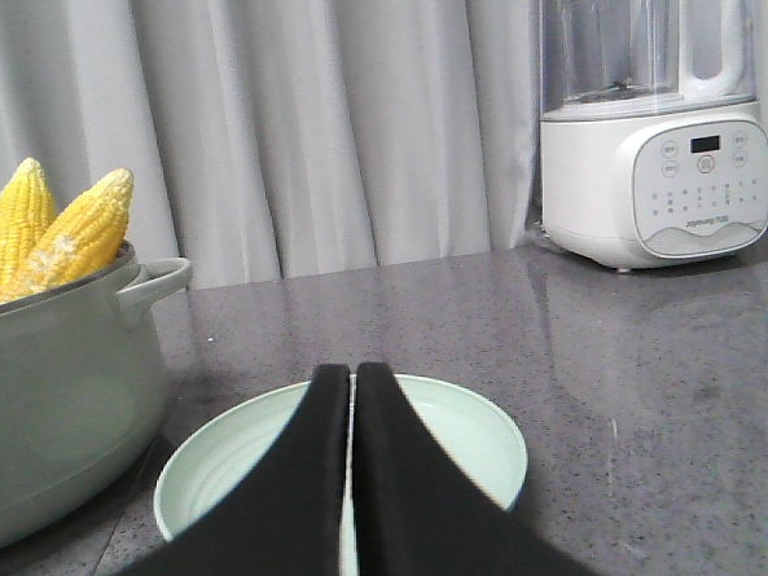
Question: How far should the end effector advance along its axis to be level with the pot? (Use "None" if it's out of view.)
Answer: ~7.3 in.

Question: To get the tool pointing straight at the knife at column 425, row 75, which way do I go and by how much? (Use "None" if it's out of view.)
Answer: None

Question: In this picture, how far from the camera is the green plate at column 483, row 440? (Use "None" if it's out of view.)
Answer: ~14.3 in.

